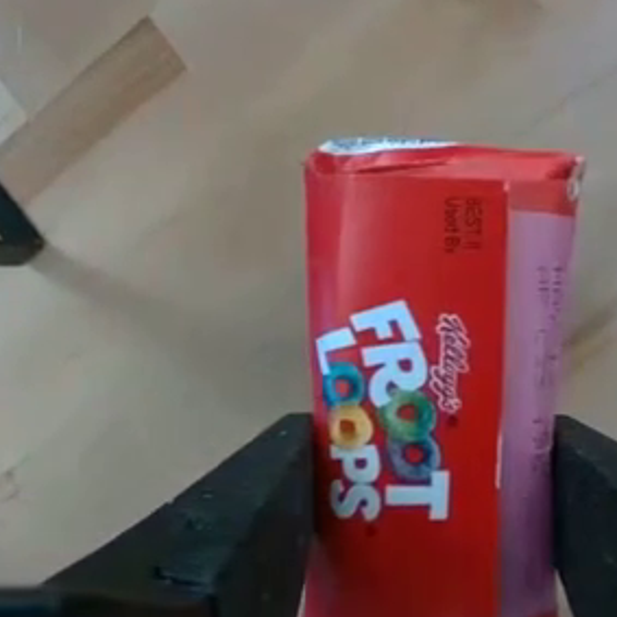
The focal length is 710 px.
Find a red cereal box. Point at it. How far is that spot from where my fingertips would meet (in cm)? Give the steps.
Where the fingertips would meet: at (429, 444), depth: about 11.0 cm
Red cereal box: at (441, 216), depth: about 9.2 cm
Forward = object depth - fingertip depth = 9.2 - 11.0 = -1.8 cm
Right of the fingertips: about 0.0 cm
Down from the fingertips: about -3.3 cm
Distance = sqrt(forward^2 + right^2 + down^2) = sqrt((-1.8)^2 + 0.0^2 + (-3.3)^2) = 3.8 cm
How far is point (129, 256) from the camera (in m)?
0.231
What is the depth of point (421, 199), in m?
0.093
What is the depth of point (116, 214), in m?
0.231
